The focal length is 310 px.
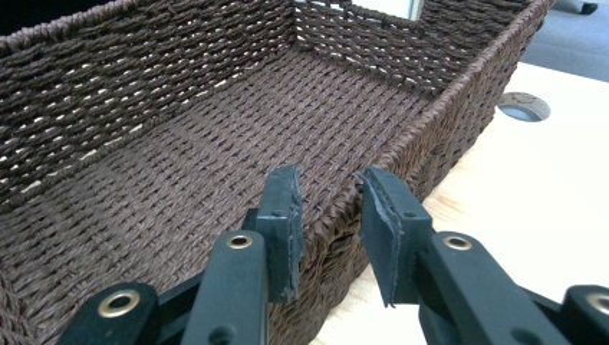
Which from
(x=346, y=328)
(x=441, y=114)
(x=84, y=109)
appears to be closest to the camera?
(x=441, y=114)

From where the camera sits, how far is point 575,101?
316 millimetres

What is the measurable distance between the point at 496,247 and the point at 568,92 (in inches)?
8.80

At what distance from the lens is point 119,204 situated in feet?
0.821

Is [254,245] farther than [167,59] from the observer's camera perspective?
No

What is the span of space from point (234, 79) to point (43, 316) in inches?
10.51

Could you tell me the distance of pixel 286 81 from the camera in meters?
0.355

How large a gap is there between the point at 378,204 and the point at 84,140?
284 mm

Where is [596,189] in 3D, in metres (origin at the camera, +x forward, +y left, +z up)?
(0.246, -0.232, -0.013)

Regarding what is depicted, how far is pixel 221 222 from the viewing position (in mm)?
235

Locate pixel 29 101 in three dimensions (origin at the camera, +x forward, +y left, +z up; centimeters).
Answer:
(23.4, 20.7, 5.3)

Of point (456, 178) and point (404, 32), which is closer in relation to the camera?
point (456, 178)

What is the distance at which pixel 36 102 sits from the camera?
0.779 ft

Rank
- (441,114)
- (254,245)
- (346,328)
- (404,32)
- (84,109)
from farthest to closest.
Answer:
1. (404,32)
2. (84,109)
3. (346,328)
4. (441,114)
5. (254,245)

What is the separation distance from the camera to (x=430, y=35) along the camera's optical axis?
30.0 cm

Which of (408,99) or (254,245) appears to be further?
(408,99)

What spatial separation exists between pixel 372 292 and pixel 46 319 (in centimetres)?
20.6

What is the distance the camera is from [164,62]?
29.4 centimetres

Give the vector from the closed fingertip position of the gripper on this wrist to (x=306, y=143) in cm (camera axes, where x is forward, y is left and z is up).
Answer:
(17.4, 0.6, 3.3)

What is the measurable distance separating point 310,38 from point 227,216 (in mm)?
254

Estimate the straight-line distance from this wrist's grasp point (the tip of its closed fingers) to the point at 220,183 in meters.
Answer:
0.167

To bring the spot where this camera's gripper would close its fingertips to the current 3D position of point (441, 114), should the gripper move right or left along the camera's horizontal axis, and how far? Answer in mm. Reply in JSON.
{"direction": "right", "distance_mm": 58}

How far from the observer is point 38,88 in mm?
234

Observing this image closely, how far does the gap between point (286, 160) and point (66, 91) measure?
18.5 cm

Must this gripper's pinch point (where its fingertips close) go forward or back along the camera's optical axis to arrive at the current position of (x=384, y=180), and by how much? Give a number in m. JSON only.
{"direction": "back", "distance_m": 0.019}

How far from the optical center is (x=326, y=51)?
379mm

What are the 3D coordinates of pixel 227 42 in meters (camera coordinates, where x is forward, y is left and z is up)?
(0.333, 0.082, 0.139)
